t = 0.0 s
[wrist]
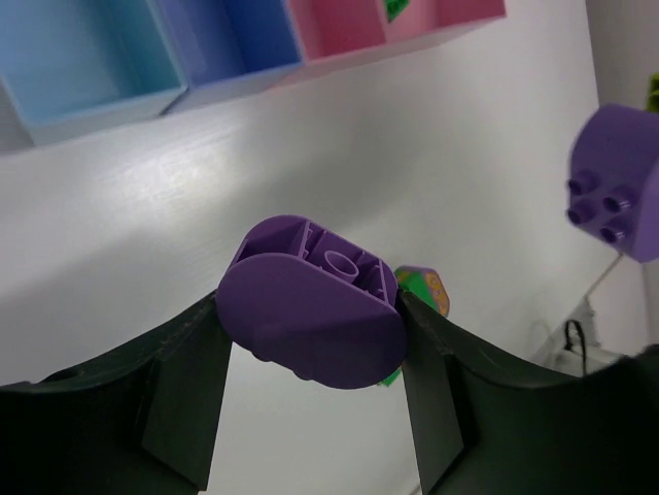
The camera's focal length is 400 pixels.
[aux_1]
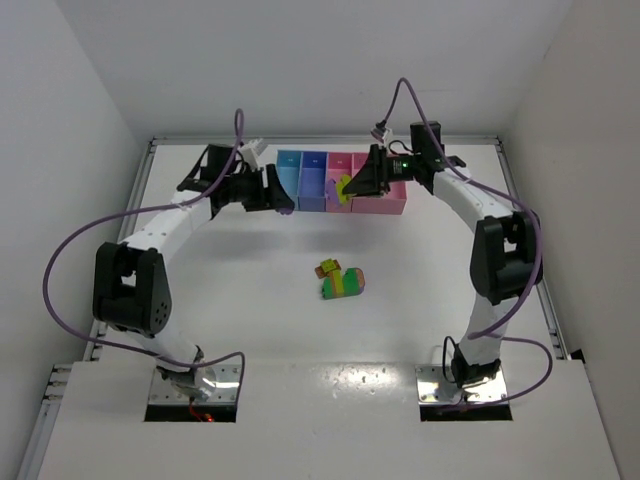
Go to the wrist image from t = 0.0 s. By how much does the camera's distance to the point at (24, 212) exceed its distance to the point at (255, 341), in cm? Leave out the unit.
9.9
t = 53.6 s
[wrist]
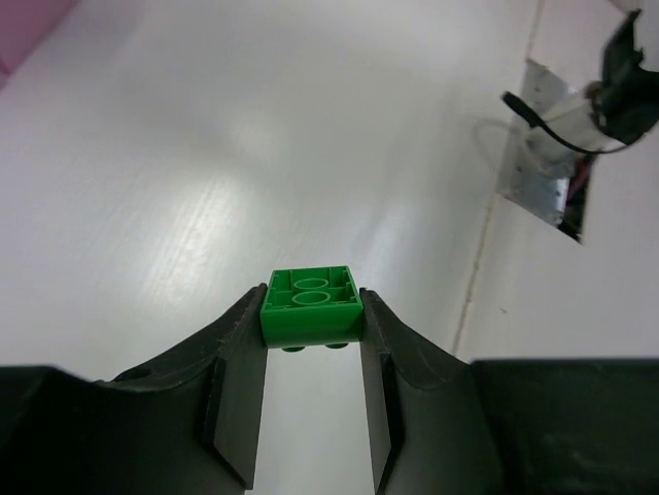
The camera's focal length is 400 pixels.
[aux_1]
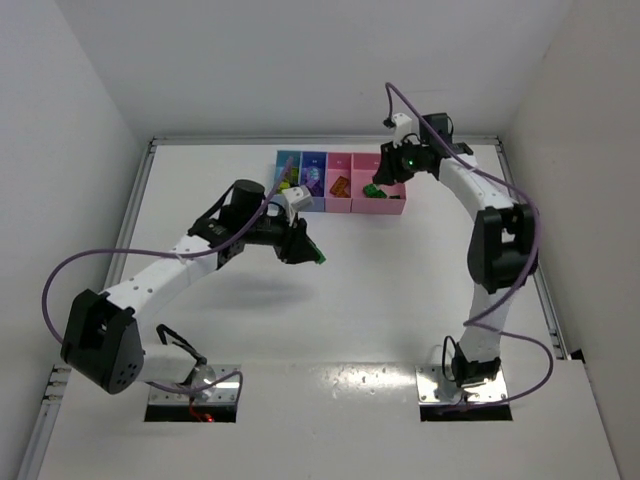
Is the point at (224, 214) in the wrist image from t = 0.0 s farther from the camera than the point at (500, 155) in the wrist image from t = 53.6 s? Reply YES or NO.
NO
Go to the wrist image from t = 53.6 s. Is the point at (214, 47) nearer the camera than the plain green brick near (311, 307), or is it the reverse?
plain green brick near (311, 307)
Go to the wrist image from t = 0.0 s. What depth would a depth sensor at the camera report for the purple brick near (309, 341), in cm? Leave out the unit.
12.7
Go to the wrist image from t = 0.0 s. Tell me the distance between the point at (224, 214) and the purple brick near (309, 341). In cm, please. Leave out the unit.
18.9
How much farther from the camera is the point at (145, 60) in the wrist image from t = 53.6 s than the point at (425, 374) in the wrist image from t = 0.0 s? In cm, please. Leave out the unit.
23.1
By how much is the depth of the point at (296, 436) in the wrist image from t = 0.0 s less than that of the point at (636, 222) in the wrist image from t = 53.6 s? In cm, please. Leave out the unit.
17.3
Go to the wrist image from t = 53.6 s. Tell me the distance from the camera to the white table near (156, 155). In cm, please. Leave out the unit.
31.9
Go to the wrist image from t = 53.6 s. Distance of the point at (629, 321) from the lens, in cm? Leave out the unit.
47.3
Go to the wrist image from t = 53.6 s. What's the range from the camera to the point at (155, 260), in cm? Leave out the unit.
30.3
